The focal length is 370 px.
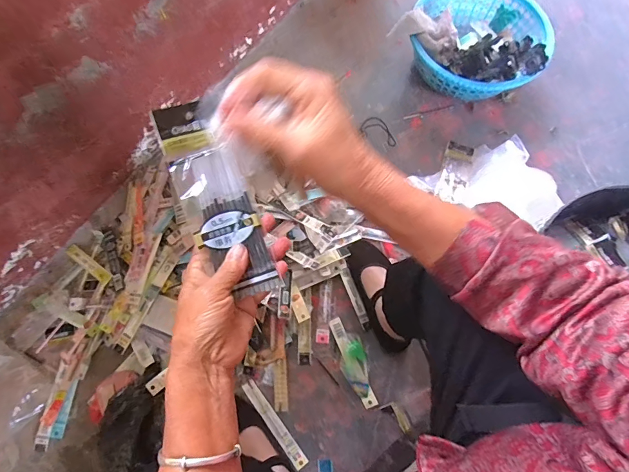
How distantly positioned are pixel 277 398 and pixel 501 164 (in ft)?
2.311

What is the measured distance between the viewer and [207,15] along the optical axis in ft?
2.538

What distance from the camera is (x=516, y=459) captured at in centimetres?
24.6

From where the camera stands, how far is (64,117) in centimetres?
62.4

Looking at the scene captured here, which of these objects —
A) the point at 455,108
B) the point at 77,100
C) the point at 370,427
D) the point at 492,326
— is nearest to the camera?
the point at 492,326

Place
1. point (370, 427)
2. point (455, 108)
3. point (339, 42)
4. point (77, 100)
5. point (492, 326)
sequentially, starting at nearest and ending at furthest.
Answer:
point (492, 326)
point (77, 100)
point (370, 427)
point (455, 108)
point (339, 42)

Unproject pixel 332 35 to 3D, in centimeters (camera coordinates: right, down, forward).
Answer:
(4.8, -59.5, 110.9)

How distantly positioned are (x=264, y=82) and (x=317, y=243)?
0.558 meters

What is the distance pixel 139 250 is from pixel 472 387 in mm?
673

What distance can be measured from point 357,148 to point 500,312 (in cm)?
16.7

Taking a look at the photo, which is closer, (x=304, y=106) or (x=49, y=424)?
(x=304, y=106)

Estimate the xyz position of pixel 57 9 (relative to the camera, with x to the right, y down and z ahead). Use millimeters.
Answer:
(-381, -334, 513)

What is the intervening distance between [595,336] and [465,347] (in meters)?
0.135

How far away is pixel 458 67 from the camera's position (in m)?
0.870

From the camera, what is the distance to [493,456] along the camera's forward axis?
26.6cm

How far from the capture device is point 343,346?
754 mm

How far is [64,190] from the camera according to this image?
72.4 cm

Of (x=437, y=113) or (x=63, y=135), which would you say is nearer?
(x=63, y=135)

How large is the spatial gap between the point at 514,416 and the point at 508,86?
80.1 centimetres

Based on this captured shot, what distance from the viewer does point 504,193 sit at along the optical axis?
874mm

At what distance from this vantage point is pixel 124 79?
68.5cm

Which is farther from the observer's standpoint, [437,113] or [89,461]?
[437,113]

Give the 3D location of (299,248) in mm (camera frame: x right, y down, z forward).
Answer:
(-34, 26, 771)
